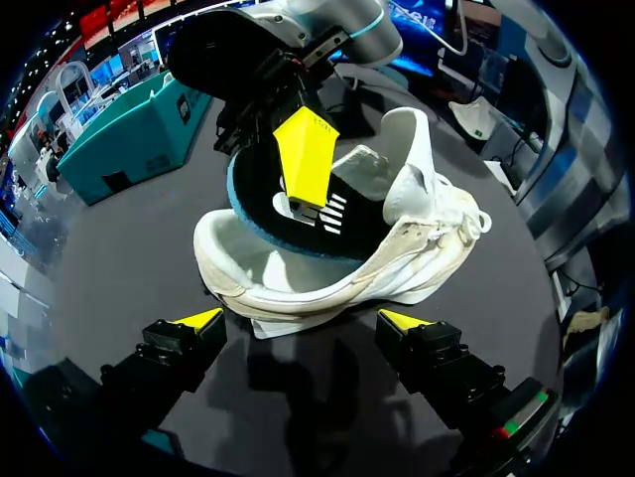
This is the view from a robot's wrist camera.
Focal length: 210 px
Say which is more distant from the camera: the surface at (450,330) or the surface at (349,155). the surface at (349,155)
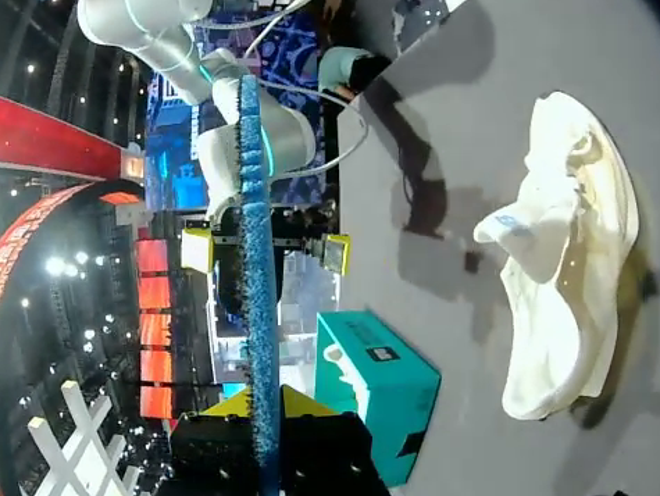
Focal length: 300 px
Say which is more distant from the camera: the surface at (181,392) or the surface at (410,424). the surface at (181,392)
